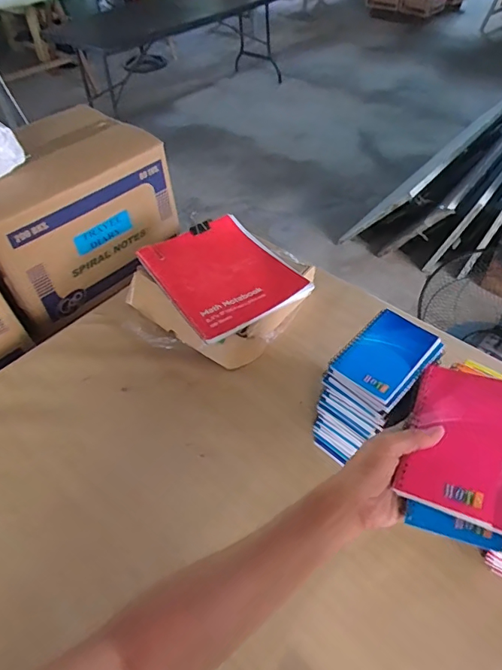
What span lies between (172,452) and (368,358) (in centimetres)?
32.8

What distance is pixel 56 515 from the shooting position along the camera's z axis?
0.667 metres

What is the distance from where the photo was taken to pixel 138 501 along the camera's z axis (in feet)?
2.238

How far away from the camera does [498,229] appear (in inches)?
82.70

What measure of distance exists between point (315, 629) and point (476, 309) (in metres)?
2.135

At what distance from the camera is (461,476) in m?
0.409

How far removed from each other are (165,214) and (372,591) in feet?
3.042

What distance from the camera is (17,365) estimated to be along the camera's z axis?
2.883 ft

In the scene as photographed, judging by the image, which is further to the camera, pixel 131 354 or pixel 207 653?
pixel 131 354

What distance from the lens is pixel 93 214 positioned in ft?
3.339

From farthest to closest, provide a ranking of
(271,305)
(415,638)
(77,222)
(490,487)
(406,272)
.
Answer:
(406,272) > (77,222) > (271,305) > (415,638) > (490,487)

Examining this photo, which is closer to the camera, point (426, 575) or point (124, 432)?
point (426, 575)

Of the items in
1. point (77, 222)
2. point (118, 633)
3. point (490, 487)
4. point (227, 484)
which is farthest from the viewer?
point (77, 222)

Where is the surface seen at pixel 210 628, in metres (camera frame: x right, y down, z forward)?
(-0.031, 0.221, 0.367)

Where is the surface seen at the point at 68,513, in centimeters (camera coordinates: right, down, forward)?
(-25.4, 24.7, 66.9)

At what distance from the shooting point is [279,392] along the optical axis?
83.9 centimetres

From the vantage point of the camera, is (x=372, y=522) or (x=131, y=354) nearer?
(x=372, y=522)

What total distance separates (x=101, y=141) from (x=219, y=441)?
76.0 cm

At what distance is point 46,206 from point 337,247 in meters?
2.217

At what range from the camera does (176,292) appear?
0.839 m

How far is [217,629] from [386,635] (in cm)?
28.8

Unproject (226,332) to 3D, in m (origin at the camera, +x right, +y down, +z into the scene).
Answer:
(-0.040, -0.005, 0.765)

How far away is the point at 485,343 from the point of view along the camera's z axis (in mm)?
924
